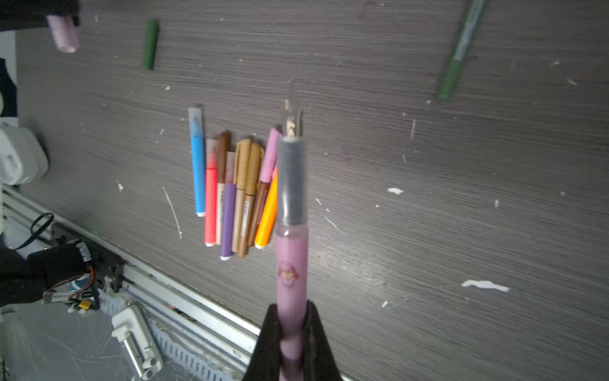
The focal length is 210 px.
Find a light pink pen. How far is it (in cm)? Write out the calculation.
Pixel: (288, 254)
Opposite edges: (277, 231), (308, 232)
Apparent span = √((308 - 277)² + (232 - 231)²) = 31 px
True span ≈ 1.1 cm
Distance from the camera = focal length · true span / apparent span = 210 · 1.1 / 31 = 7.5 cm
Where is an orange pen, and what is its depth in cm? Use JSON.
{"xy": [263, 236], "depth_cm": 25.7}
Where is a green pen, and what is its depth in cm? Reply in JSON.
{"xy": [442, 94], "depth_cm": 18.5}
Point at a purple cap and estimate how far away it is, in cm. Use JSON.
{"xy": [269, 160], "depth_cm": 24.5}
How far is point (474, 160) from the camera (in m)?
0.189
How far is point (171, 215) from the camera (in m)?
0.322
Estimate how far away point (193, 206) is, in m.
0.306
